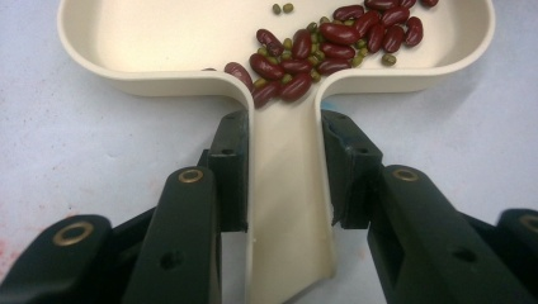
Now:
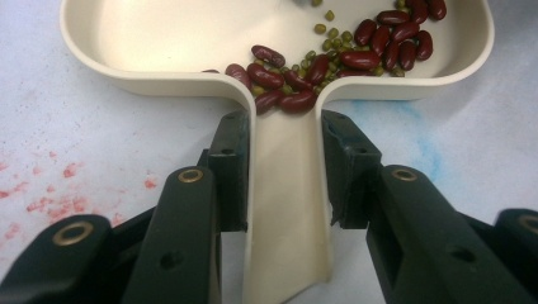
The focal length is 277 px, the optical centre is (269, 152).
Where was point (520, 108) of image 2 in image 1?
[450, 101]
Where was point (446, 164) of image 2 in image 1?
hidden
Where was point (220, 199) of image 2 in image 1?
on the gripper
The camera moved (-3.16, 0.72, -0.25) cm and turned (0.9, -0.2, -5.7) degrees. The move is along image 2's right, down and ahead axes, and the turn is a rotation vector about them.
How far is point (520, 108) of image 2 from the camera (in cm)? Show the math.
Same point in image 1: (450, 101)
Lens distortion: small
With the camera's turn undone = (450, 101) rotated by (-0.9, 0.2, 5.7) degrees = (455, 124)
Disparity in x = 455 - 520 = -65 px
Pixels from centre = 455 - 269 = 186 px
Depth = (focal length * move right - pixels from centre * move ahead) / disparity = (277 * (-3.16) - 186 * (-0.25)) / (-65) = (-875.32 - (-46.5)) / (-65) = -828.82 / (-65) = 12.8 cm
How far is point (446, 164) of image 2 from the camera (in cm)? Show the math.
Same point in image 1: hidden, so can't triangulate
Estimated depth ≈ 11.6 cm
